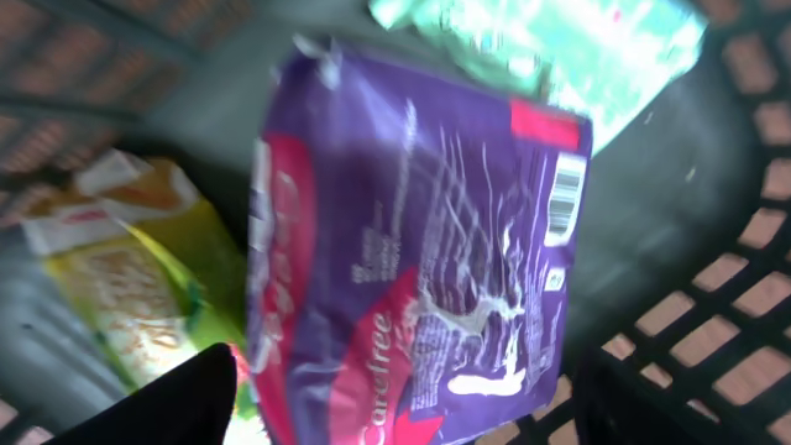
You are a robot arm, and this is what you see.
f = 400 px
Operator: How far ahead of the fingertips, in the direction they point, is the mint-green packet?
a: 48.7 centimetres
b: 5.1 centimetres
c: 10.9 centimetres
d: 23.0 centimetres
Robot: c
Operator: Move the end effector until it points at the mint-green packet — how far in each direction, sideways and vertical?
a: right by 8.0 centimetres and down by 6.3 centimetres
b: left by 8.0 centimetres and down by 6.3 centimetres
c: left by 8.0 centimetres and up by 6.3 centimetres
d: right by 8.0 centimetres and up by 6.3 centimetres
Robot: d
